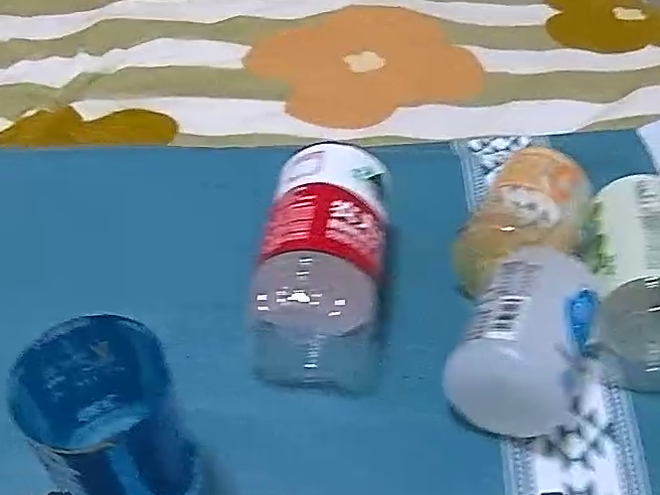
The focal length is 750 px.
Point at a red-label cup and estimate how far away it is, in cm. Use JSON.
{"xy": [325, 281], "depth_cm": 34.5}
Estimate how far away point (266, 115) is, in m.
0.826
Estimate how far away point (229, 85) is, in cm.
86.3
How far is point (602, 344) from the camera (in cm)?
35.6
